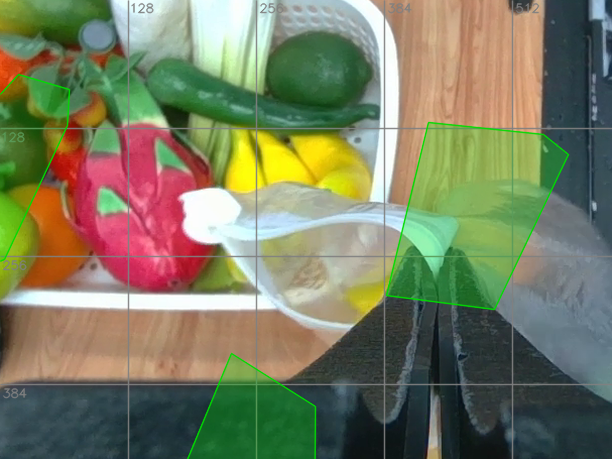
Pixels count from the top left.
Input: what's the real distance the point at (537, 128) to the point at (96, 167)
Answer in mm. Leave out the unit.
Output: 315
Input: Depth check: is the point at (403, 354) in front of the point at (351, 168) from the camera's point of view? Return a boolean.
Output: True
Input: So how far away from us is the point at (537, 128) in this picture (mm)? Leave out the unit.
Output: 485
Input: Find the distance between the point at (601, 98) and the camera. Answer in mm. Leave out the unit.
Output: 473
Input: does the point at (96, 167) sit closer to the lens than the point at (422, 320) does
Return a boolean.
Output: False
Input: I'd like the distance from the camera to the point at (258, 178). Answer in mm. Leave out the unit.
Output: 497
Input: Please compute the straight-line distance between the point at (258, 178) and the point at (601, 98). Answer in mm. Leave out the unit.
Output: 271
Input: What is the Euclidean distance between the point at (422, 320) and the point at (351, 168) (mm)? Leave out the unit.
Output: 365
